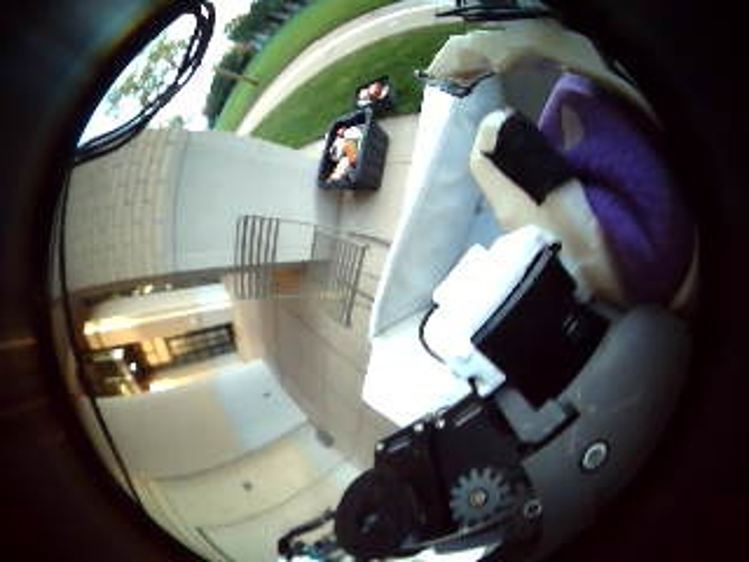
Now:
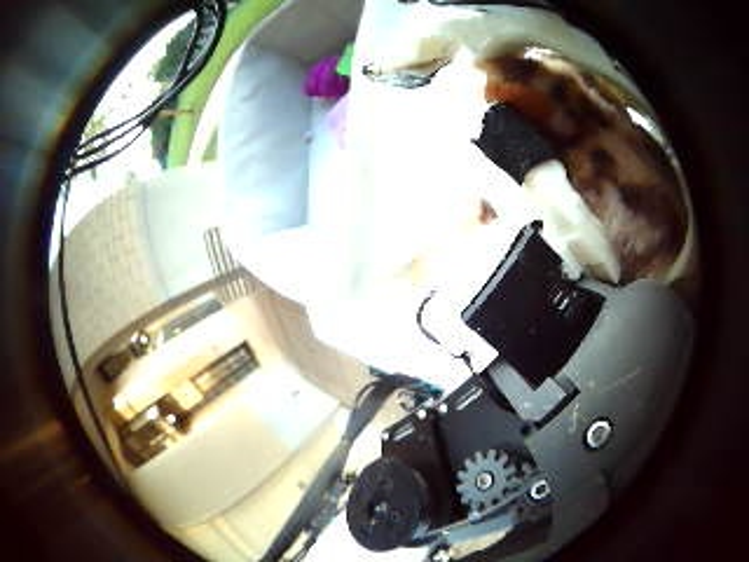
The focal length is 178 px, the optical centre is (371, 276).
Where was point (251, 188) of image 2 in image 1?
[423, 261]
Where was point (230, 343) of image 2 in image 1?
[216, 319]
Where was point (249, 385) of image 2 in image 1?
[221, 366]
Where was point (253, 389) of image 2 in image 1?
[225, 374]
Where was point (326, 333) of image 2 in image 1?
[379, 400]
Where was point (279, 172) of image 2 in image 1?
[449, 244]
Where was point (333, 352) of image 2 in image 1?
[323, 371]
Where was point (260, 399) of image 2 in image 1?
[229, 386]
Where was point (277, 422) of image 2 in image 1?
[239, 416]
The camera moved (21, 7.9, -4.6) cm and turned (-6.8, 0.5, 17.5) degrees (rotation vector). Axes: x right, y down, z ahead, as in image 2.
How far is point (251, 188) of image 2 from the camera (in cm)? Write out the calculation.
In image 1: (423, 261)
Lens distortion: too large to triangulate
Estimated depth ≈ 20.8 cm
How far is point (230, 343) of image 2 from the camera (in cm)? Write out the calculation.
In image 1: (216, 319)
Lens distortion: too large to triangulate
Estimated depth ≈ 428.2 cm
